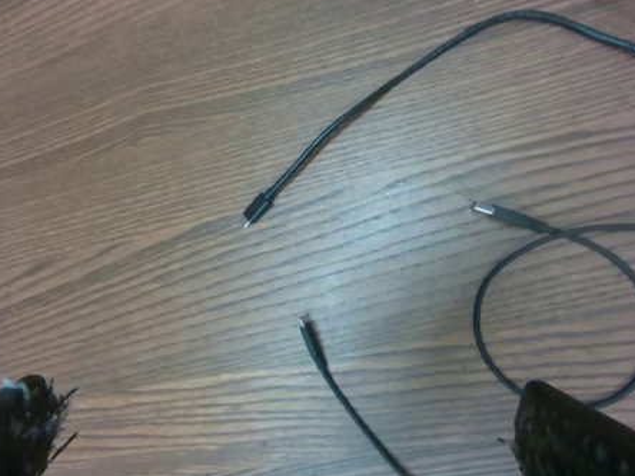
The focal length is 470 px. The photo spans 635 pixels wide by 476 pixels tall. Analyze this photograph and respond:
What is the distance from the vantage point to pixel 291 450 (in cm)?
34.4

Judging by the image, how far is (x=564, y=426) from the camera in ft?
0.266

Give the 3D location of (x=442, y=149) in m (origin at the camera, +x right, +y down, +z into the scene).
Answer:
(0.088, -0.063, 0.333)

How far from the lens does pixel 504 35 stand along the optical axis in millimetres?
328

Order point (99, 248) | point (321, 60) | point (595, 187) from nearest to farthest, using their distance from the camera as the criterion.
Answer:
point (595, 187) → point (321, 60) → point (99, 248)

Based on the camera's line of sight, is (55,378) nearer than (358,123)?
No

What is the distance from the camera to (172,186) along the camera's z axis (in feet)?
1.222

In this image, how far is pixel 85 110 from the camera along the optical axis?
392 mm

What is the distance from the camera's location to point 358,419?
33.5 centimetres

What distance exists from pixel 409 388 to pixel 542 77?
23.3 centimetres

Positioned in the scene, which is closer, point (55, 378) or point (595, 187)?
point (595, 187)

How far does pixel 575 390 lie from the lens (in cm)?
31.0

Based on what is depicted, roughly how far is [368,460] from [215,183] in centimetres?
23.5

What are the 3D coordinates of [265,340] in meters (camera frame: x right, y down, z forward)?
(-0.040, 0.078, 0.352)

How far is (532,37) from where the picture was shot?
325 mm

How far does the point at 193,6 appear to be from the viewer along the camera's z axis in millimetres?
376

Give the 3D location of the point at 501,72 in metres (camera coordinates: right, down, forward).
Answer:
(0.127, -0.116, 0.328)

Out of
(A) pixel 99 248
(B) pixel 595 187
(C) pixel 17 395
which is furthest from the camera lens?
(A) pixel 99 248

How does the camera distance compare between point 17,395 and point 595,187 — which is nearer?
point 17,395

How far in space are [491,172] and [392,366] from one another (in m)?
0.152

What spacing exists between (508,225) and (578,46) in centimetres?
12.9

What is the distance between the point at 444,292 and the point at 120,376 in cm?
26.5

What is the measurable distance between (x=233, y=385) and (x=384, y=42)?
0.925ft
